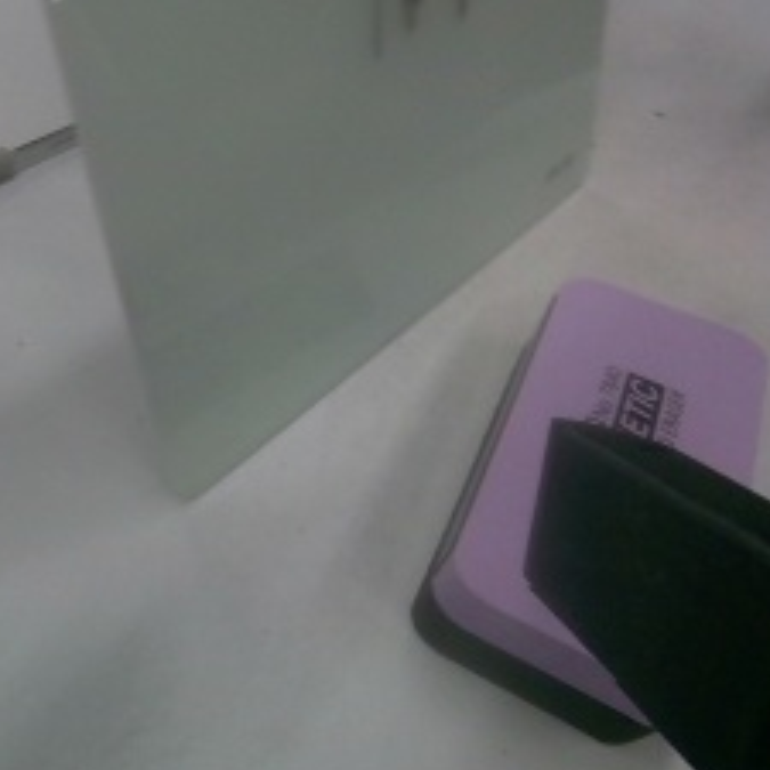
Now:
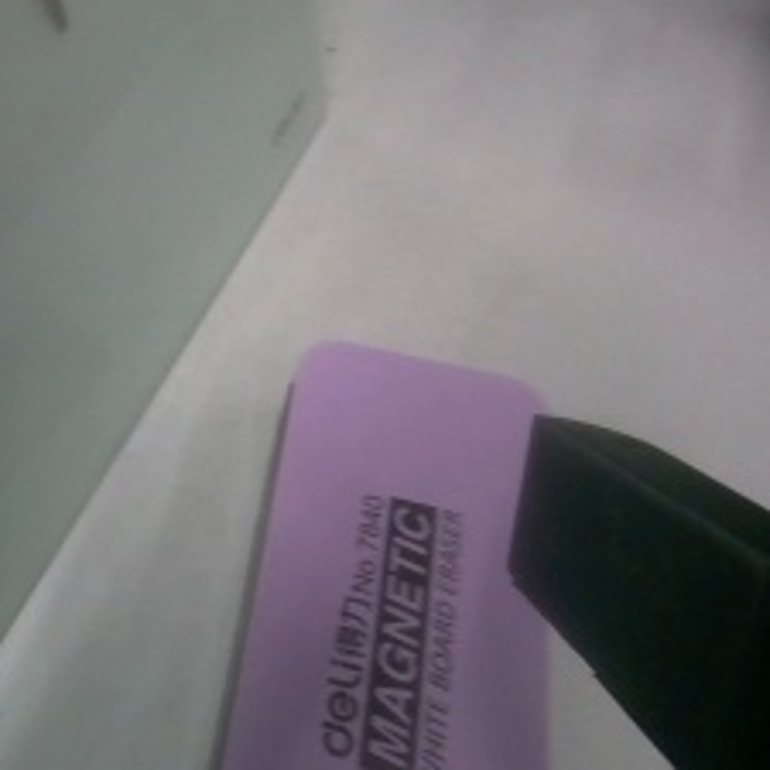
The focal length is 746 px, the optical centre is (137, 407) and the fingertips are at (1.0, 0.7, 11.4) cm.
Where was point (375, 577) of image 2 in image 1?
[612, 411]
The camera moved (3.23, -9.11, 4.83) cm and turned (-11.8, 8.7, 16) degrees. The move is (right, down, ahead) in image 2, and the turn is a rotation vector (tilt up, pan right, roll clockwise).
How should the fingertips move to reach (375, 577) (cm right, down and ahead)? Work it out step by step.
In image 1: (612, 411)
Lens distortion: small
Corrected for the turn = (612, 411) rotated by (11.8, -8.7, -16) degrees = (444, 151)
Shift in y = 151 - 577 = -426 px
Pixels from centre = 151 - 407 = -256 px
Depth = (focal length × move down - pixels from centre × move ahead) / shift = (746 × (-9.11) - (-256) × 4.83) / (-426) = (-6796.06 - (-1236.48)) / (-426) = -5559.58 / (-426) = 13.1 cm
Right of the camera = (x - centre x) × depth / focal length = (375 - 137) × 13.1 / 746 = 4.2 cm
Down from the camera = (y - centre y) × depth / focal length = (577 - 407) × 13.1 / 746 = 3.0 cm
From the fingertips = (right, down, depth) - fingertips = (4.2, 3.0, 13.1) - (1.0, 0.7, 11.4) = (3.2, 2.3, 1.7) cm
Between the fingers? no
